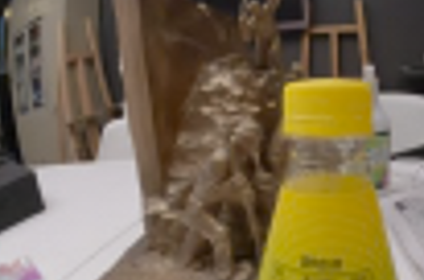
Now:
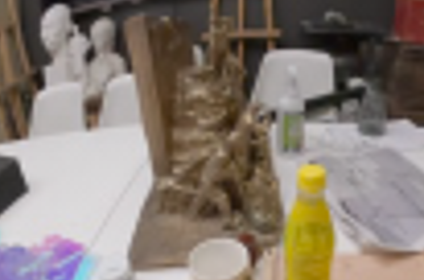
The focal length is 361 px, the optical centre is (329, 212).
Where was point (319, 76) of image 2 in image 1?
[420, 121]
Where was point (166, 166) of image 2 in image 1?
[158, 182]
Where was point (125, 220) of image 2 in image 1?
[114, 257]
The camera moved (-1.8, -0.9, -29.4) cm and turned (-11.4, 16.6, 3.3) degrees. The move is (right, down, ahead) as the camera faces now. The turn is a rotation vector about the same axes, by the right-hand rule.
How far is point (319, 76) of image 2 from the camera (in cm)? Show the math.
In image 1: (420, 121)
Lens distortion: too large to triangulate
Depth by eye: about 172.5 cm
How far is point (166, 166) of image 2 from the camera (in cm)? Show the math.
In image 1: (158, 182)
Lens distortion: too large to triangulate
Depth by eye: about 60.3 cm
